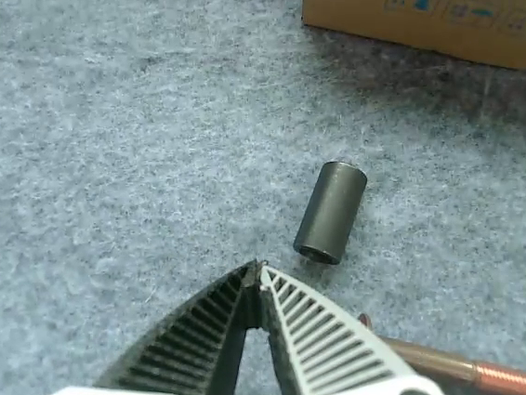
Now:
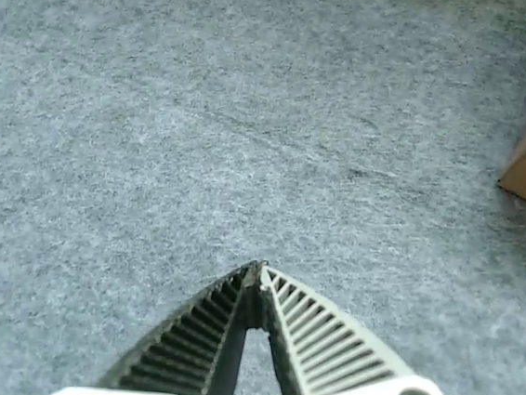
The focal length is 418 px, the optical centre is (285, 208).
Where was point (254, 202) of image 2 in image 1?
[40, 133]
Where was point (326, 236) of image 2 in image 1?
[133, 143]
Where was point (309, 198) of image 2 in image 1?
[103, 107]
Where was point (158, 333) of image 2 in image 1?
on the gripper
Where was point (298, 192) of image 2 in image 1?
[88, 105]
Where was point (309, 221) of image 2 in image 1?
[110, 133]
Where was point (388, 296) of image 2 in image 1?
[216, 181]
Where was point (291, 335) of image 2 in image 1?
on the gripper
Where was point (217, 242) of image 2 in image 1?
[11, 193]
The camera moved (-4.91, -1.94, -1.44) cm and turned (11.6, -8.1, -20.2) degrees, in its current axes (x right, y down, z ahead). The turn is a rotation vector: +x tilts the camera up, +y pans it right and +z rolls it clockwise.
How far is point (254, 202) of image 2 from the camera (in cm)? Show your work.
In image 1: (40, 133)
Lens distortion: small
With the camera's turn undone = (40, 133) rotated by (-11.6, 8.1, 20.2) degrees = (141, 156)
Shift in x = 141 - 254 = -113 px
Pixels from centre = 141 - 285 = -144 px
Depth = (focal length * move right - pixels from centre * move ahead) / shift = (418 * (-4.91) - (-144) * (-1.44)) / (-113) = (-2052.38 - 207.36) / (-113) = -2259.74 / (-113) = 20.0 cm
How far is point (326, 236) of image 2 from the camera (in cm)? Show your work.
In image 1: (133, 143)
Lens distortion: small
With the camera's turn undone = (133, 143) rotated by (-11.6, 8.1, 20.2) degrees = (214, 192)
Shift in x = 214 - 326 = -112 px
Pixels from centre = 214 - 285 = -71 px
Depth = (focal length * move right - pixels from centre * move ahead) / shift = (418 * (-4.91) - (-71) * (-1.44)) / (-112) = (-2052.38 - 102.24) / (-112) = -2154.62 / (-112) = 19.2 cm
